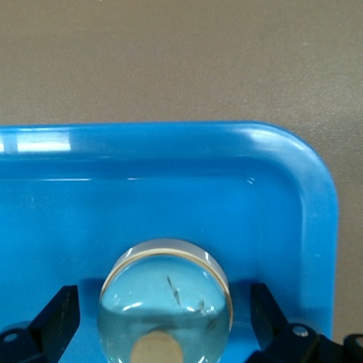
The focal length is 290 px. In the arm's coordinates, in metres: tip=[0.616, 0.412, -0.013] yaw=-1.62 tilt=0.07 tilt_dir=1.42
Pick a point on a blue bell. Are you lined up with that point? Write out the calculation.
Blue bell: pixel (165, 295)
Where the gripper would land: (164, 289)
Error right in the image ≈ 0.007 m
Error up in the image ≈ 0.021 m, ignoring height (the point only appears below the landing spot because of the viewpoint)
Image right, in the arm's axes = (cos(yaw), sin(yaw)) = (cos(-1.62), sin(-1.62)) = (-0.049, -0.999)
Image up, in the arm's axes = (-sin(yaw), cos(yaw)) = (0.999, -0.049)
Move = error right · image right + error up · image up = 0.007 · (-0.049, -0.999) + 0.021 · (0.999, -0.049) = (0.021, -0.008) m
Target = tip + move = (0.616, 0.412) + (0.021, -0.008) = (0.637, 0.404) m
Distance to move = √(0.021² + (-0.008)²) = 0.022 m
Lined up (within 0.02 m)? 0.022 ≥ 0.02, so no
